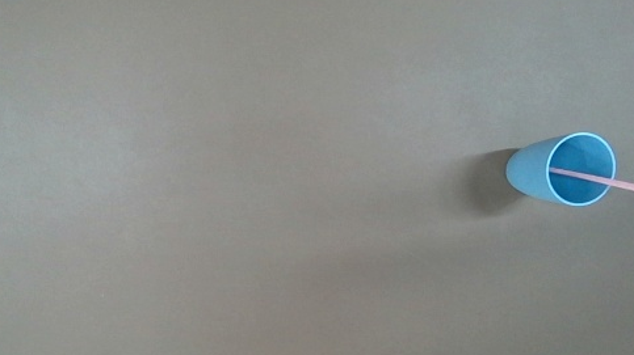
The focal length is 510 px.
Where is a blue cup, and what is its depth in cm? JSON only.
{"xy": [576, 151], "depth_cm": 56.1}
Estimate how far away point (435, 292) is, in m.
0.65
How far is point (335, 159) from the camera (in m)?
0.62
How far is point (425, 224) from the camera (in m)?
0.64
